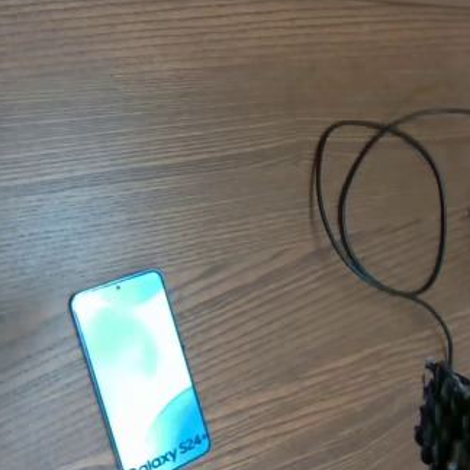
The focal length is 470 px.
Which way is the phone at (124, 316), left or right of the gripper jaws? Left
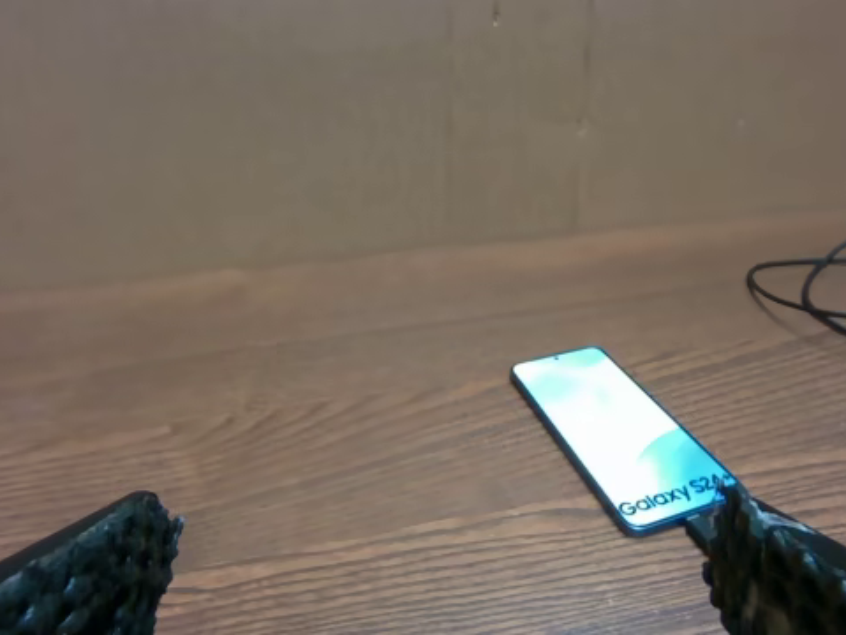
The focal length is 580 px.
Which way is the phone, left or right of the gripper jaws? Right
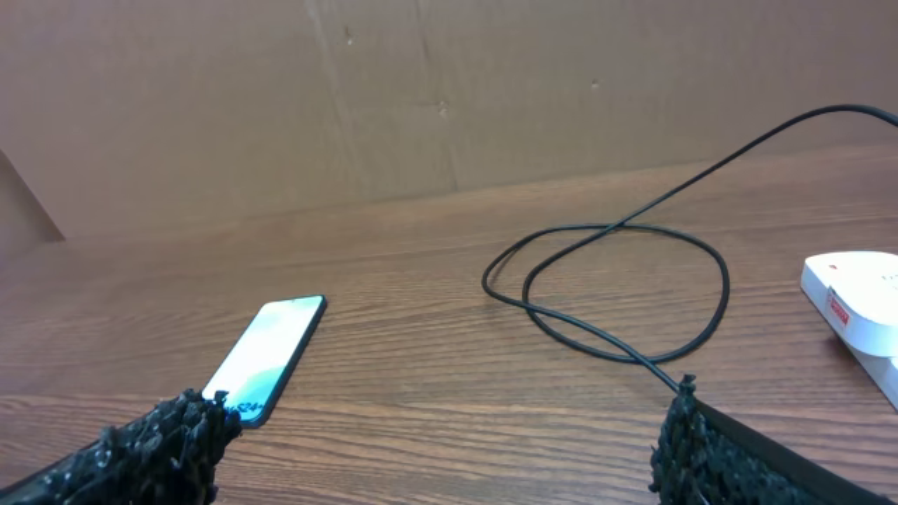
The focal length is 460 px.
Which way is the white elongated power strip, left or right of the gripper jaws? Right
